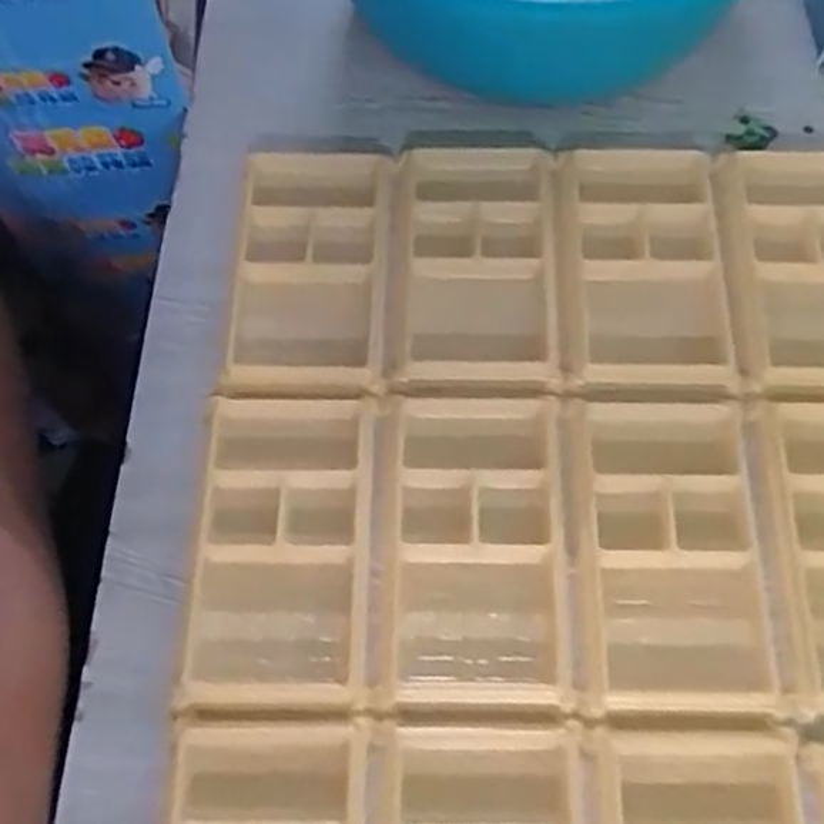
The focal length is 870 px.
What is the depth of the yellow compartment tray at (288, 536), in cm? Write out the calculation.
Endpoints: (282, 399), (270, 711)
True size ≈ 13.4 cm
Size in the image = sqrt((282 - 270)^2 + (711 - 399)^2) = 312 px
Depth = focal length * true size / size in the image = 870 * 13.4 / 312 = 37.4 cm
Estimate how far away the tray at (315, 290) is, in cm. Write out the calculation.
Endpoints: (312, 154), (299, 395)
True size ≈ 12.1 cm
Size in the image = sqrt((312 - 299)^2 + (395 - 154)^2) = 241 px
Depth = focal length * true size / size in the image = 870 * 12.1 / 241 = 43.7 cm
